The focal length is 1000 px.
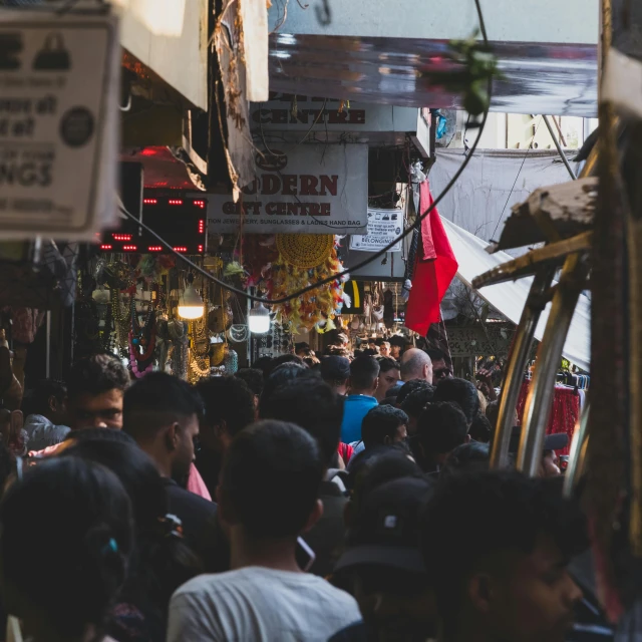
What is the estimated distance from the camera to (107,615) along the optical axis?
212 centimetres

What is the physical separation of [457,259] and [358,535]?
349 inches

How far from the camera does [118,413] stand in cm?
564

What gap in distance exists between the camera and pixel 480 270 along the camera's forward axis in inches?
435

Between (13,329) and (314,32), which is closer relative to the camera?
(314,32)

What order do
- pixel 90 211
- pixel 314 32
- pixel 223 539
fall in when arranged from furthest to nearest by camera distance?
pixel 314 32 → pixel 223 539 → pixel 90 211

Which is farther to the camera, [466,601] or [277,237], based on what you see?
[277,237]

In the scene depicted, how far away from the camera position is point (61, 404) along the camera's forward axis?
320 inches

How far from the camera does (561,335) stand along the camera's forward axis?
3211 mm

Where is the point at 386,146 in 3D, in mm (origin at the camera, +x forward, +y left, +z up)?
(11219, -735, 1948)

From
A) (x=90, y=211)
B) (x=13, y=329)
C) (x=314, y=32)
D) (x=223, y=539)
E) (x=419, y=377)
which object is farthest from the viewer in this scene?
(x=419, y=377)

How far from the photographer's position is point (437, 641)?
91.2 inches

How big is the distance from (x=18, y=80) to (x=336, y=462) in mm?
3671

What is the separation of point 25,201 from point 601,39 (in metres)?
2.27

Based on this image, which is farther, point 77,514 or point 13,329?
point 13,329

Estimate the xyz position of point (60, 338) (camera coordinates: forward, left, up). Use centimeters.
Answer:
(1152, 299, -20)

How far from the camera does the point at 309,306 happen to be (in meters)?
12.6

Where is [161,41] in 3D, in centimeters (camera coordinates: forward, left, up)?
(423, 68, 118)

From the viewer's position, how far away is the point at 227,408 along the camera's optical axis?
5.45m

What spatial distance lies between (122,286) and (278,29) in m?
5.31

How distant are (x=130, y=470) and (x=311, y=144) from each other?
777 cm

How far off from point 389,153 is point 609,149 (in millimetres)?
10763

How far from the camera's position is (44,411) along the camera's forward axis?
8.25 metres
